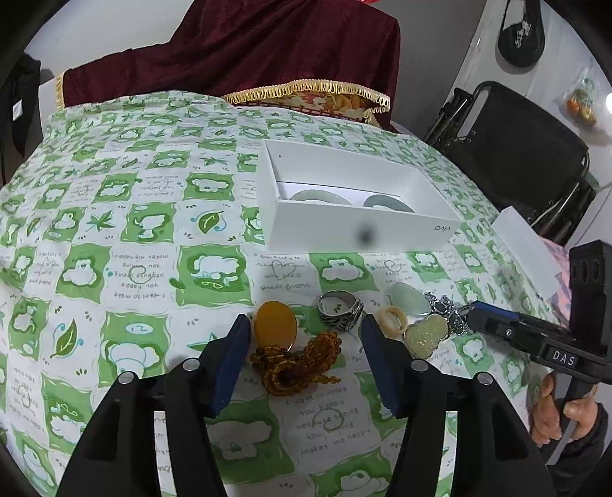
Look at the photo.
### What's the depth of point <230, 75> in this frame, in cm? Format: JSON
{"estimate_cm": 31.9}

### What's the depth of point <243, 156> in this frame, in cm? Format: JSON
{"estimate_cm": 23.8}

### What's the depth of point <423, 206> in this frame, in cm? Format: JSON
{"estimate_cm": 24.3}

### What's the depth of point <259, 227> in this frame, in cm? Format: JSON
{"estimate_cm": 17.4}

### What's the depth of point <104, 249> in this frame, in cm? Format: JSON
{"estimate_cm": 11.8}

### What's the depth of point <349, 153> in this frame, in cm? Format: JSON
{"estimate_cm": 21.5}

